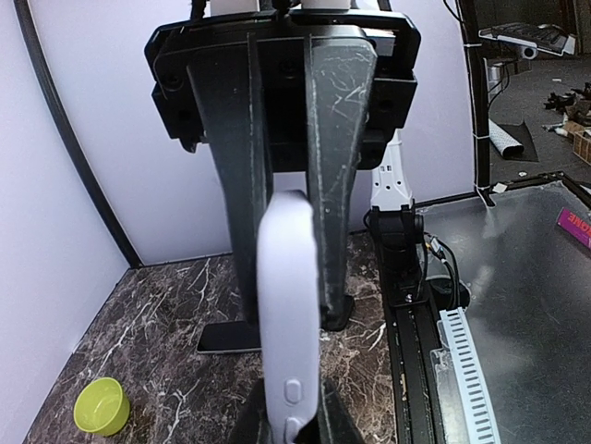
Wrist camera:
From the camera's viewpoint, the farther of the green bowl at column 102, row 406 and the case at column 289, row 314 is the green bowl.
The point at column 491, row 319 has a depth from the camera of 16 inches.
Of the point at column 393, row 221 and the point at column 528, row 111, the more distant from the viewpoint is the point at column 528, row 111.
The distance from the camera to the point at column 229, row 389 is 18 inches.
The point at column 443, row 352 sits 15 inches from the camera.
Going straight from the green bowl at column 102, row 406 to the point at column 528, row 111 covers 179 inches.
